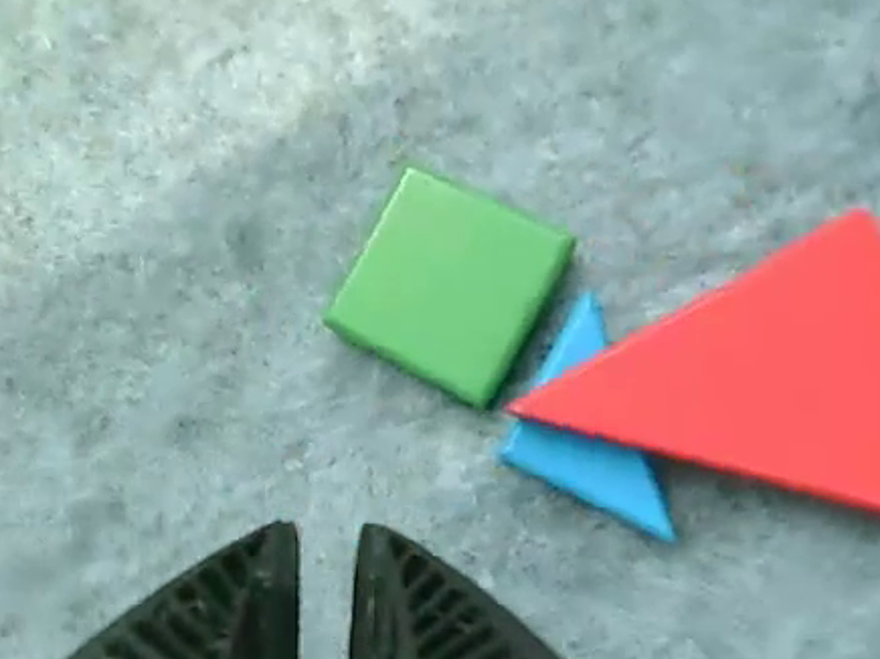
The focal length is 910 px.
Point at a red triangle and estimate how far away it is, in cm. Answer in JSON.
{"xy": [781, 391], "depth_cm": 15.1}
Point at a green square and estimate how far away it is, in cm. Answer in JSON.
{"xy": [452, 284], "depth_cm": 17.0}
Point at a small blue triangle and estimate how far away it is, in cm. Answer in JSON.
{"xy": [591, 443], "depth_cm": 16.1}
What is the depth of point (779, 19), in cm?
16.4
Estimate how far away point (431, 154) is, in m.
0.181
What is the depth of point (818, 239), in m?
0.154
